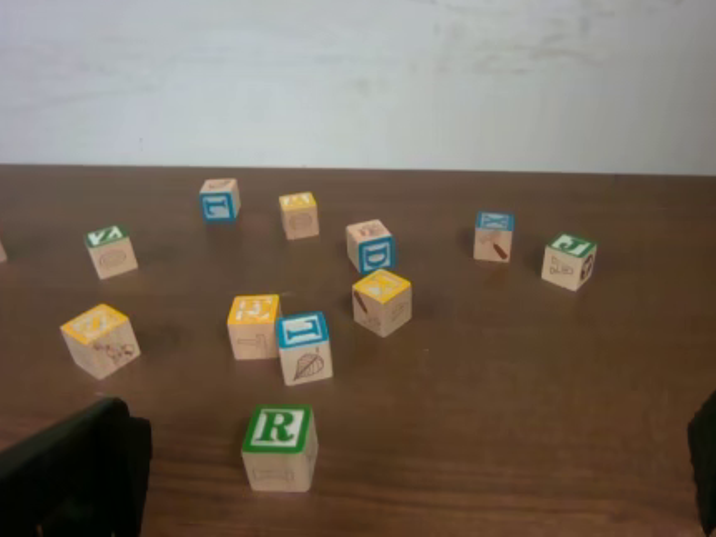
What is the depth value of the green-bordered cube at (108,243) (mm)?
~435 millimetres
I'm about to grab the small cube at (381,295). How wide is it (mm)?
~39 millimetres
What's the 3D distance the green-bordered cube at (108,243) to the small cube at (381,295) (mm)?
~236 millimetres
